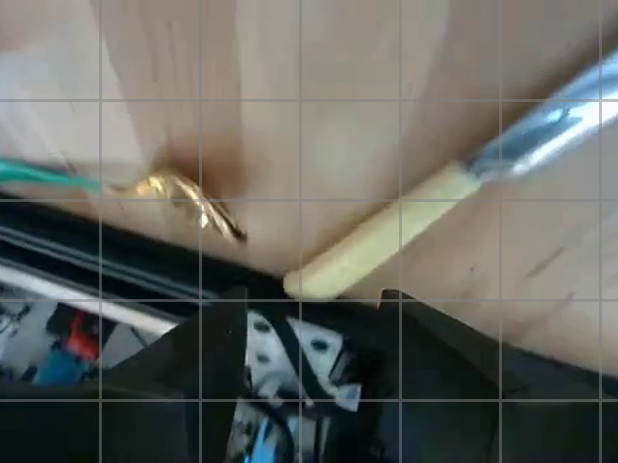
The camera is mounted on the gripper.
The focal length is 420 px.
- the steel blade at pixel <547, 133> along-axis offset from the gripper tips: 0.018 metres.
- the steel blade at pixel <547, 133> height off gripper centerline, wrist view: Up 0.043 metres.
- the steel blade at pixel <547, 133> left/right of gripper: Right.
